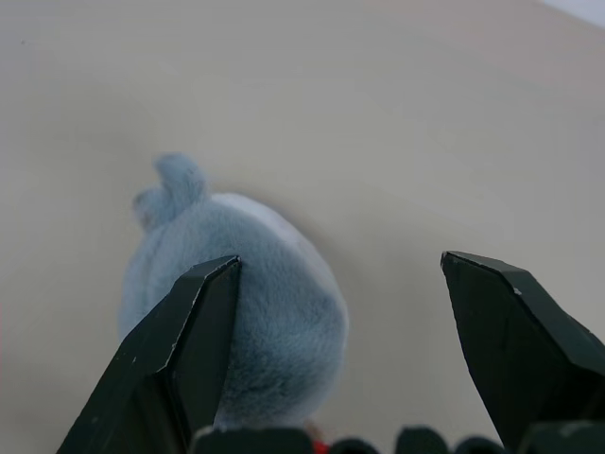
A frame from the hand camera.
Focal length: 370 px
Operator: Depth reading at the spot at pixel <579, 325>? (in centimeters) Round it.
Robot: 7 centimeters.
Operator: Tell me the distance from the viewpoint to the spot at pixel <477, 306>. (in centimeters) Round it.
Robot: 8 centimeters.
Operator: How much is the distance from the spot at pixel <285, 332> to the spot at pixel <167, 352>? (in centimeters) Round it.
Robot: 4 centimeters.
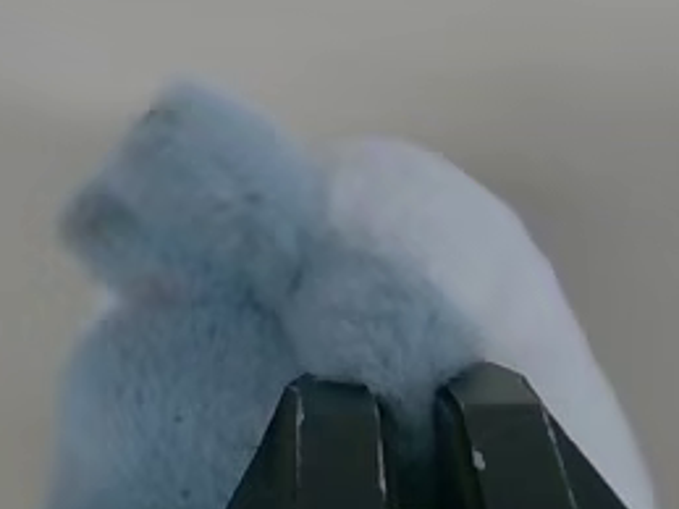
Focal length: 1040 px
Operator: Depth reading at the spot at pixel <384, 350>? (in centimeters) Round it.
Robot: 9 centimeters.
Operator: Tell me the distance from the viewpoint to the spot at pixel <344, 229>. (in centimeters) Round it.
Robot: 10 centimeters.
Operator: How much is the distance from the spot at pixel <525, 394> to the spot at pixel <344, 229>? (in centimeters) Round it.
Robot: 2 centimeters.
